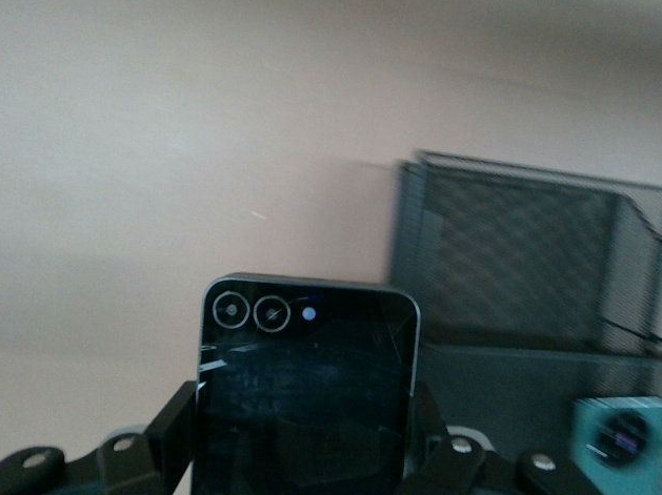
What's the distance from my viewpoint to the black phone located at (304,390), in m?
0.135 m
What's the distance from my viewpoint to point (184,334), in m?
0.392 m
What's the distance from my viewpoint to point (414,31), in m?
0.392 m
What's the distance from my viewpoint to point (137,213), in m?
0.380 m
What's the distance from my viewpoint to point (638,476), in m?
0.297 m
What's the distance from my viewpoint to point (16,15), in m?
0.359 m
